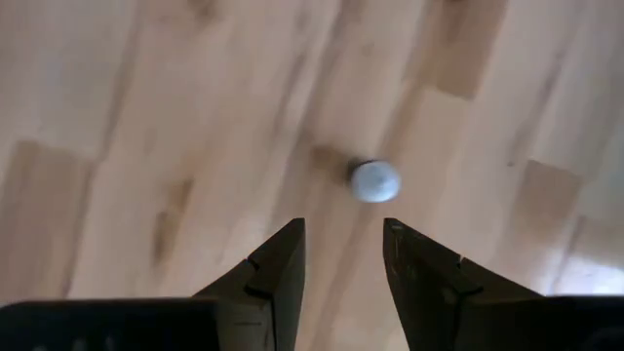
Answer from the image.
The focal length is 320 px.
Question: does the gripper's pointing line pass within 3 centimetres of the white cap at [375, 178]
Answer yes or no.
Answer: yes

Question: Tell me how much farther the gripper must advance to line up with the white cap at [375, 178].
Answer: Still 3.6 centimetres.

